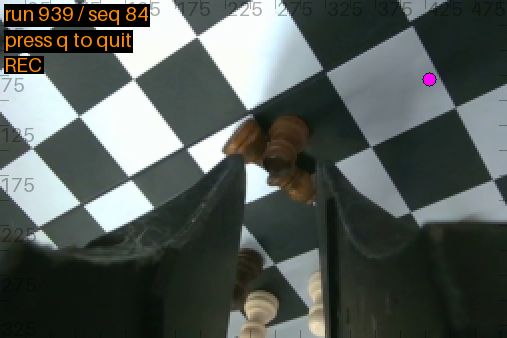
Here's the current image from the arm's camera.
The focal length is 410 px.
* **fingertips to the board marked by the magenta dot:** 6.4 cm
